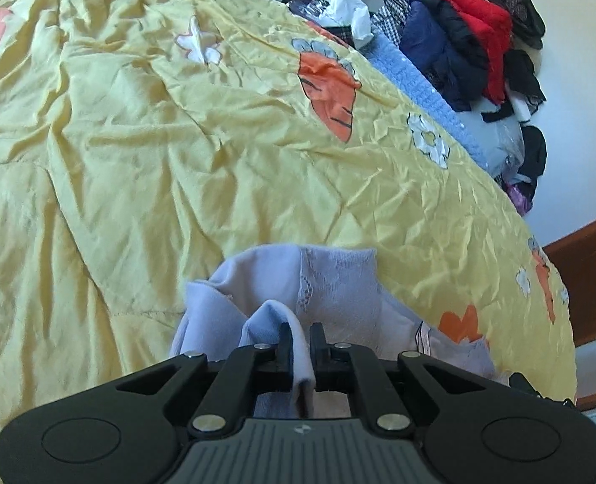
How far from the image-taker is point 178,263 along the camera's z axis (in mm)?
162

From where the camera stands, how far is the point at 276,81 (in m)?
0.28

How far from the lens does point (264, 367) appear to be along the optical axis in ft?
0.30

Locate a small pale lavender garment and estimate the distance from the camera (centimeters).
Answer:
(326,278), 20.5 centimeters

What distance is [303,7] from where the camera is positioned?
443 millimetres

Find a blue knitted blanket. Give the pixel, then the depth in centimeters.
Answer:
(414, 76), 52.3 centimeters

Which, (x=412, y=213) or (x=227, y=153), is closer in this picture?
(x=227, y=153)

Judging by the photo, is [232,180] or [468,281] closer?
[232,180]

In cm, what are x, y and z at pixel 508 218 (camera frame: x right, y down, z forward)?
(39.1, -4.8, 49.0)

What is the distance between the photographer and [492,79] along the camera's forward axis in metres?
1.05

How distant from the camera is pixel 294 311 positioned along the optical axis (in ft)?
0.59

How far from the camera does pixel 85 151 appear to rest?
152 mm

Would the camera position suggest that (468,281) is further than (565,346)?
No

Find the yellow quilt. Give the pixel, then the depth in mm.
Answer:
(179,165), 184 mm

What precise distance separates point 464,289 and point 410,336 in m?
0.12

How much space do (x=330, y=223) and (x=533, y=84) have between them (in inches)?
62.66

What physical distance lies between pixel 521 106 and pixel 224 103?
154.2cm

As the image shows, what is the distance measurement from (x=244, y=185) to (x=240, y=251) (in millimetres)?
49

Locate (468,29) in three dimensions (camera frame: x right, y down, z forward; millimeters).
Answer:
(656, -841, 883)

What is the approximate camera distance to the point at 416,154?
0.37 metres
